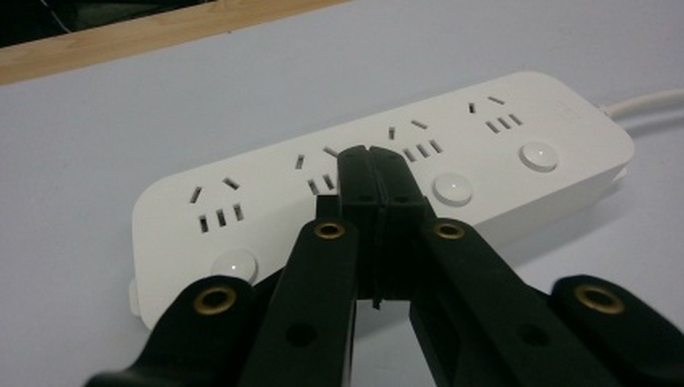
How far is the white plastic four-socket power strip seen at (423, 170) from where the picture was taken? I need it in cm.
approximately 13.8 cm

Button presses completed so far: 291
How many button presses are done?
So far, 291 button presses have been completed.

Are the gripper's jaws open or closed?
The gripper's jaws are closed together.

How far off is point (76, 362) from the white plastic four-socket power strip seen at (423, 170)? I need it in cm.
approximately 14.8 cm

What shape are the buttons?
Round

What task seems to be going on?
The gripper seems to be reaching toward the power strip, perhaps to press one of its switches.

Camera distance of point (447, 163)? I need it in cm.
approximately 14.0 cm

